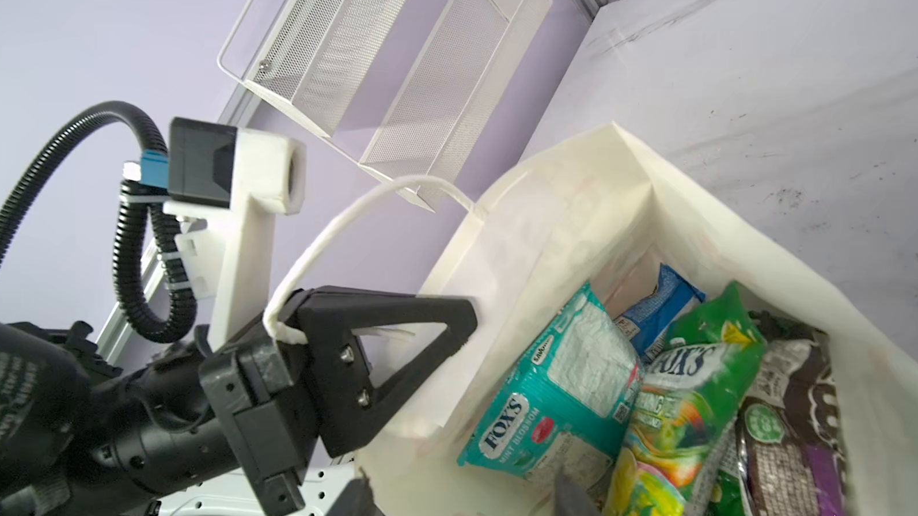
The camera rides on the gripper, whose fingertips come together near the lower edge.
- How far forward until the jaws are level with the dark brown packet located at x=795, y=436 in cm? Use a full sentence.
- In the gripper's forward direction, the gap from the tips to the dark brown packet located at x=795, y=436 measures 5.6 cm.
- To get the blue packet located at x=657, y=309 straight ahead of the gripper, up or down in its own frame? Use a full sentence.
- To aim directly at the blue packet located at x=657, y=309, the end effector must shift, in its own frame, down.
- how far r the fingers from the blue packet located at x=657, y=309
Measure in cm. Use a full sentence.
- From the fingertips, the distance to the blue packet located at x=657, y=309 comes to 19.2 cm.
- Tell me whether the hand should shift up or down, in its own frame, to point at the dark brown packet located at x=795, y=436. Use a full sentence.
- To aim directly at the dark brown packet located at x=795, y=436, the end effector must shift, in its own frame, down.
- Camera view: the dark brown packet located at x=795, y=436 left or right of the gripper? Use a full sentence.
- In this image, the dark brown packet located at x=795, y=436 sits on the gripper's right.
